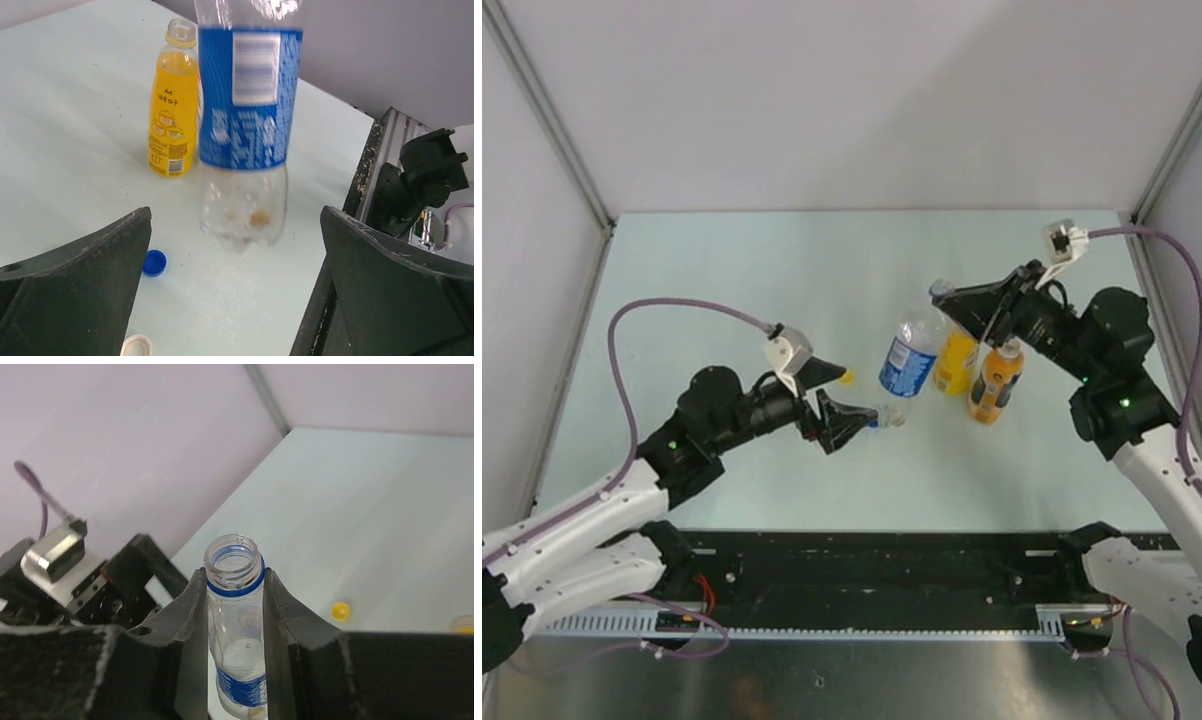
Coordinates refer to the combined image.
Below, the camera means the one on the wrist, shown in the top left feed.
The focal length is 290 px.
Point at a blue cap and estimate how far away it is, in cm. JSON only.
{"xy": [154, 263], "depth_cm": 35.3}
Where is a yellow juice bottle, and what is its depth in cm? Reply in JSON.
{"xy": [175, 111], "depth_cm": 33.7}
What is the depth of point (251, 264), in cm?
38.6
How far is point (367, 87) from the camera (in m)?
0.70
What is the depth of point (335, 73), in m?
0.71
